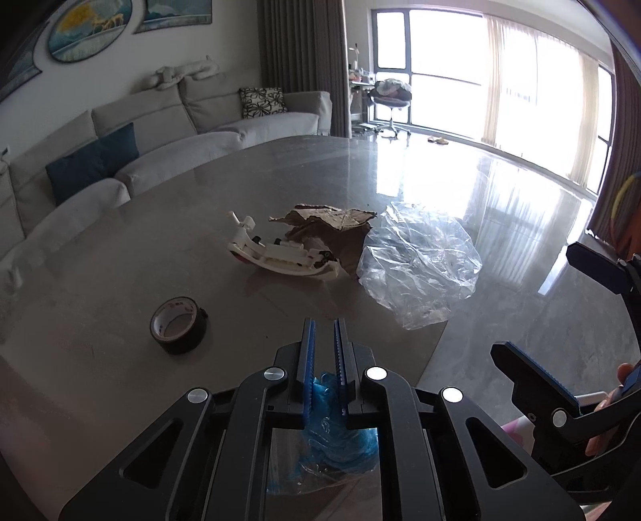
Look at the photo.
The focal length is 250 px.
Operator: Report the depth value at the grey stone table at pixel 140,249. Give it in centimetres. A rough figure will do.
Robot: 26
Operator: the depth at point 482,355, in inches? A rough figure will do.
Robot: 6
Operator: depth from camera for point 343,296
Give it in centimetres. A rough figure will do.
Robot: 19
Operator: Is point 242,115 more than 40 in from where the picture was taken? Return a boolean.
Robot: True
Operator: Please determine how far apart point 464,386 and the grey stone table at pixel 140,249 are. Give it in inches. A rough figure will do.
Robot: 15
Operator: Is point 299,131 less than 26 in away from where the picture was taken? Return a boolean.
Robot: False
